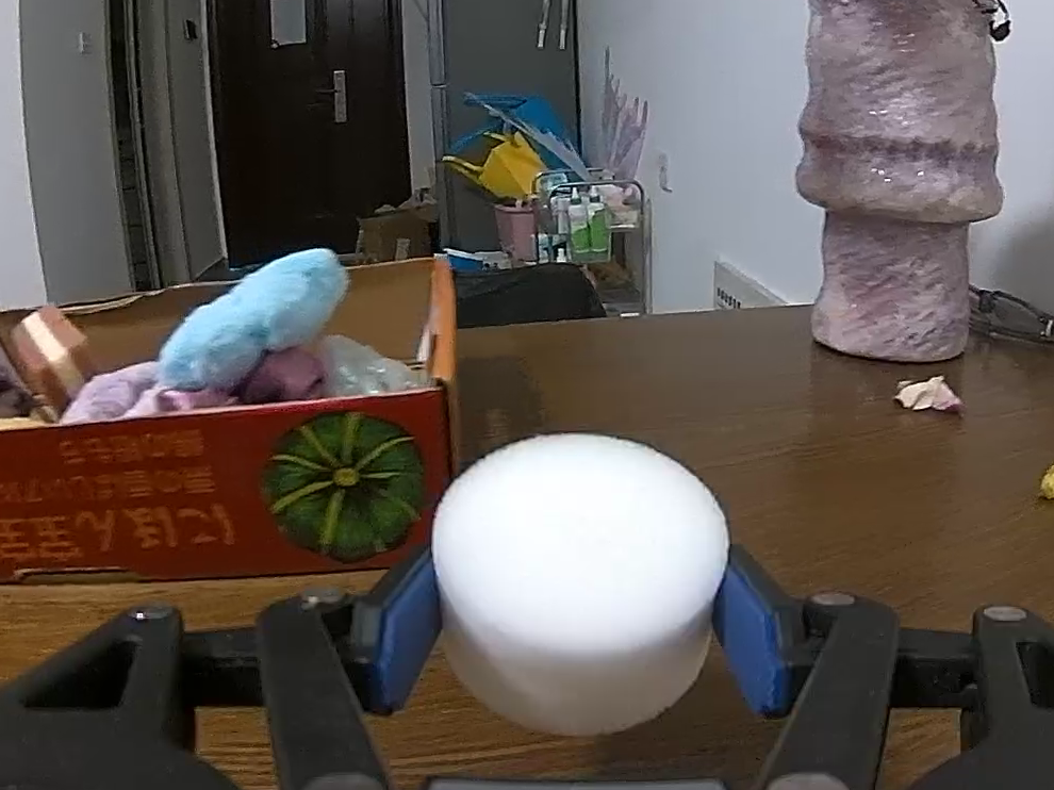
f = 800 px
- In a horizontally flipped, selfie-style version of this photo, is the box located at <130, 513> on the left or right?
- Right
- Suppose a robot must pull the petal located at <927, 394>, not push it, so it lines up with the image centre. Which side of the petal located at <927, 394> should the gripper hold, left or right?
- Left
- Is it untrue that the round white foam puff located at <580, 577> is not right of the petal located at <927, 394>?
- No
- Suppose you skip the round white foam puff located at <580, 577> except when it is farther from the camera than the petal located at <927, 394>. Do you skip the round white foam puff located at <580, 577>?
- Yes
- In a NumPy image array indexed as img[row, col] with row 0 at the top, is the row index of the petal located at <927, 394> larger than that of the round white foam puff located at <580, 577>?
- No
